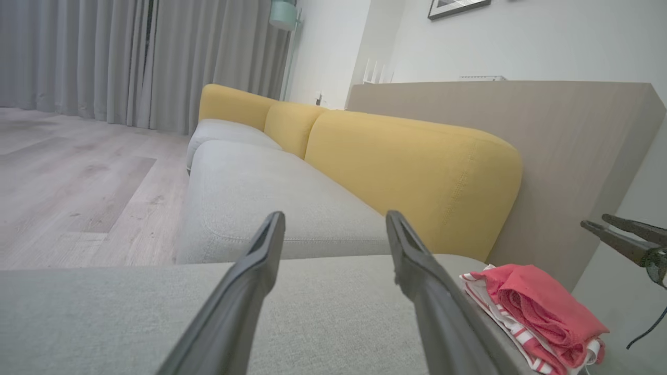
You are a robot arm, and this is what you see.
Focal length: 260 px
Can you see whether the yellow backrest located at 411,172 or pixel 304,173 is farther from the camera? Pixel 304,173 is more distant.
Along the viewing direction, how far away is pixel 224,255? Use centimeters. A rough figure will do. Somewhere near 47 centimeters.
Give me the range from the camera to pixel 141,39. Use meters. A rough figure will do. About 2.62 meters from the camera.
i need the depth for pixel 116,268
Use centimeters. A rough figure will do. Approximately 29 centimeters.
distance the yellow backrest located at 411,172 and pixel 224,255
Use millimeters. Around 594 millimeters.
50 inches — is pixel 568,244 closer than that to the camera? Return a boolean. true
